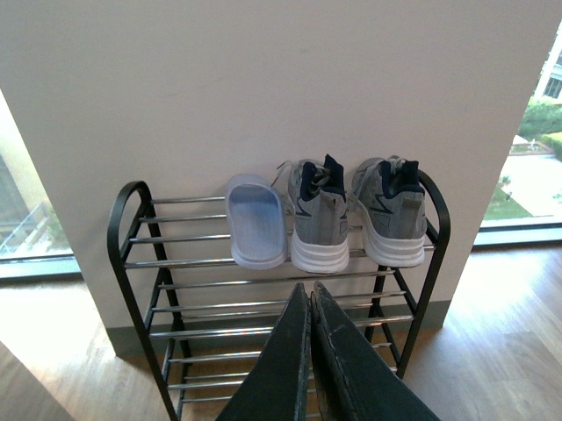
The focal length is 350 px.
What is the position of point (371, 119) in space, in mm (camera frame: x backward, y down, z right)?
(-606, -165, 156)

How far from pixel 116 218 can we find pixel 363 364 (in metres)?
0.482

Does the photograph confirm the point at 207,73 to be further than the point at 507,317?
No

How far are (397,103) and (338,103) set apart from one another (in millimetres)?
102

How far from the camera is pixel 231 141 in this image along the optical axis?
0.610 meters

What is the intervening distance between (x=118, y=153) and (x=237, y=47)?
0.896 feet

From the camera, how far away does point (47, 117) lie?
55.9 centimetres

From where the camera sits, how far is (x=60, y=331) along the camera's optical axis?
1.023 m

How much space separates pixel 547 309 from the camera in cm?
112.0

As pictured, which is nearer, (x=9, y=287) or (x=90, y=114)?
(x=90, y=114)

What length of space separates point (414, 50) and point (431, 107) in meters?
0.106

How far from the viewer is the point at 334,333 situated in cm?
7.6

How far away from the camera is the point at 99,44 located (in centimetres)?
50.5

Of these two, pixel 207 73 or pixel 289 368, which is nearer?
pixel 289 368

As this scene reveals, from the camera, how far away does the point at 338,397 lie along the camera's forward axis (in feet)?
0.223

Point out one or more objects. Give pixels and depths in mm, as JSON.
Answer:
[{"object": "shoe rack", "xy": [133, 264], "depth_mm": 502}]

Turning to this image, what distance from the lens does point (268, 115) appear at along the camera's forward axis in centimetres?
58.7

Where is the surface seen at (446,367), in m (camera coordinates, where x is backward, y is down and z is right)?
(-0.935, 0.412, 0.446)
